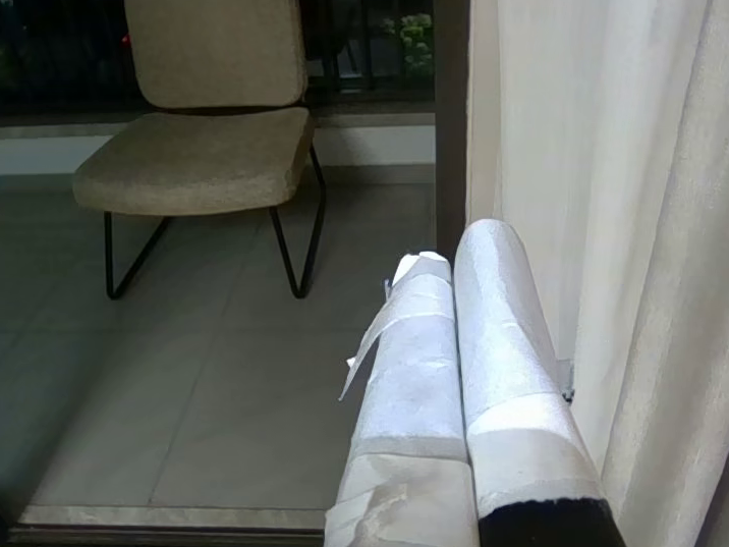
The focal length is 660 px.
What's the camera depth reading for the surface at column 367, row 105? Use metres.
2.4

Where along the depth axis is the surface at column 294, row 128, counting from the camera? Use metres.
2.1

Is the surface at column 314, row 356 nearer than 1.2 m to the camera or not?
nope

Need to know how much deeper the surface at column 14, row 49 is than the surface at column 170, row 366. Use metres.
0.7

Please tell me the depth of the surface at column 195, row 322 as seen from the camera. Use metres.
2.0

